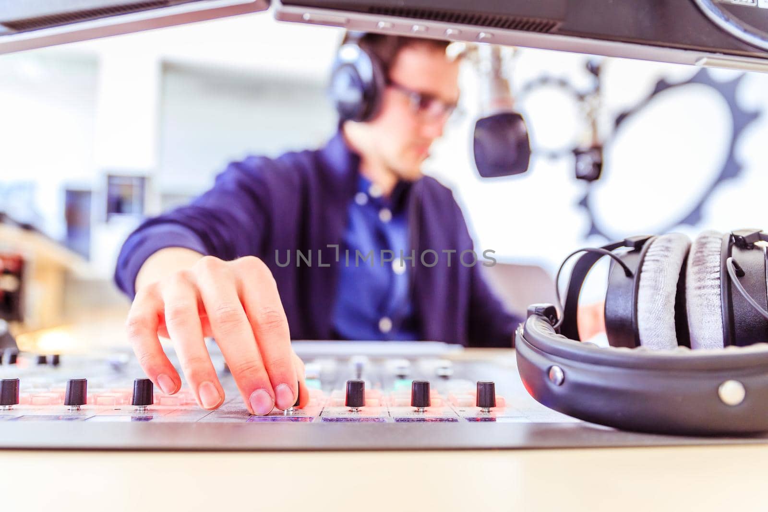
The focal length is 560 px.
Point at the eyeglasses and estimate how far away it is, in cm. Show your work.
Location: (426, 103)
Edges: (387, 84), (450, 115)
Apparent size = sqrt((450 - 387)^2 + (115 - 84)^2) = 70 px
Physical size: about 10.7 cm
Depth = focal length * physical size / apparent size = 560 * 10.7 / 70 = 85.6 cm
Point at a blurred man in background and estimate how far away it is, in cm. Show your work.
Location: (322, 222)
Edges: (138, 357), (457, 100)
Apparent size = sqrt((457 - 138)^2 + (357 - 100)^2) = 410 px
Physical size: about 67.0 cm
Depth = focal length * physical size / apparent size = 560 * 67.0 / 410 = 91.5 cm
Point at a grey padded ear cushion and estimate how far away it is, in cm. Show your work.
Location: (705, 292)
Edges: (705, 231), (705, 348)
Apparent size = 348 - 231 = 117 px
Physical size: about 7.3 cm
Depth = focal length * physical size / apparent size = 560 * 7.3 / 117 = 34.9 cm
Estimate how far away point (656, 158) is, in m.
1.207
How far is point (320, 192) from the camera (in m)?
0.999
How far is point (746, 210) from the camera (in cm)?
93.8
